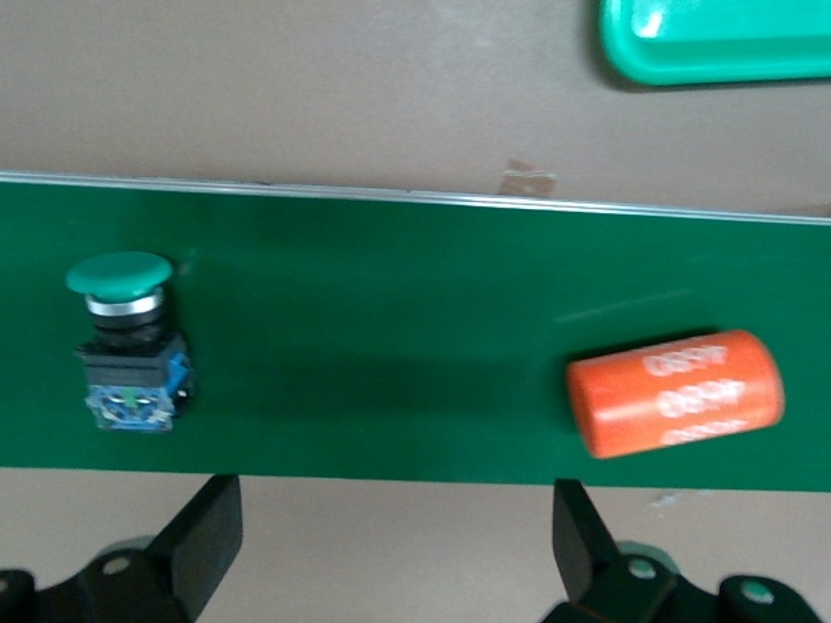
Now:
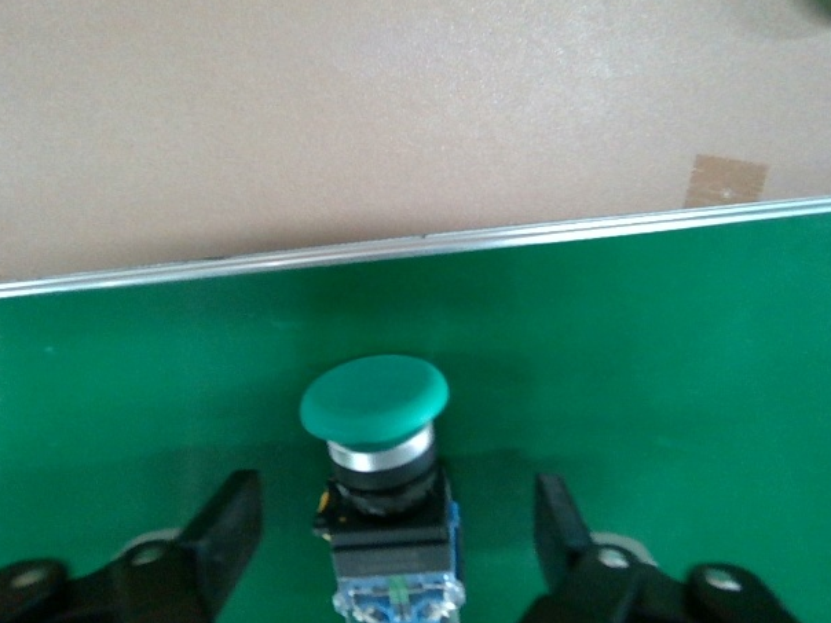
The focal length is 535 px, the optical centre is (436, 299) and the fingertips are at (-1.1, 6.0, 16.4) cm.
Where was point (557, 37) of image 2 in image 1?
[421, 60]
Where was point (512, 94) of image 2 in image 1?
[385, 94]
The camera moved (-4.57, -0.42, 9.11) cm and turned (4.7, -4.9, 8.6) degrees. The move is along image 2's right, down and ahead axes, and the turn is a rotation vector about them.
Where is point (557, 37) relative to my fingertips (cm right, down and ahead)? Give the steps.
Match in image 1: (421, 60)
Lens distortion: small
With the camera's turn undone = (421, 60) rotated by (-4.7, 4.9, -8.6) degrees = (435, 112)
Disparity in x = 435 - 557 = -122 px
Pixels from centre = 435 - 436 = -1 px
Depth = (focal length * move right - pixels from centre * move ahead) / disparity = (535 * (-4.57) - (-1) * 9.11) / (-122) = (-2444.95 - (-9.11)) / (-122) = -2435.84 / (-122) = 20.0 cm
Right of the camera = (x - centre x) * depth / focal length = (557 - 436) * 20.0 / 535 = 4.5 cm
Down from the camera = (y - centre y) * depth / focal length = (37 - 299) * 20.0 / 535 = -9.8 cm
From the fingertips = (right, down, depth) - fingertips = (4.5, -9.8, 20.0) - (-1.1, 6.0, 16.4) = (5.6, -15.8, 3.6) cm
Would closing now pinch that exact spot? no
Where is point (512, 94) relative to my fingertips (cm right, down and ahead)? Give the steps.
Match in image 1: (385, 94)
Lens distortion: small
With the camera's turn undone = (385, 94) rotated by (-4.7, 4.9, -8.6) degrees = (406, 150)
Disparity in x = 406 - 512 = -106 px
Pixels from centre = 406 - 436 = -30 px
Depth = (focal length * move right - pixels from centre * move ahead) / disparity = (535 * (-4.57) - (-30) * 9.11) / (-106) = (-2444.95 - (-273.3)) / (-106) = -2171.65 / (-106) = 20.5 cm
Right of the camera = (x - centre x) * depth / focal length = (512 - 436) * 20.5 / 535 = 2.9 cm
Down from the camera = (y - centre y) * depth / focal length = (94 - 299) * 20.5 / 535 = -7.9 cm
From the fingertips = (right, down, depth) - fingertips = (2.9, -7.9, 20.5) - (-1.1, 6.0, 16.4) = (4.0, -13.9, 4.1) cm
Would closing now pinch that exact spot? no
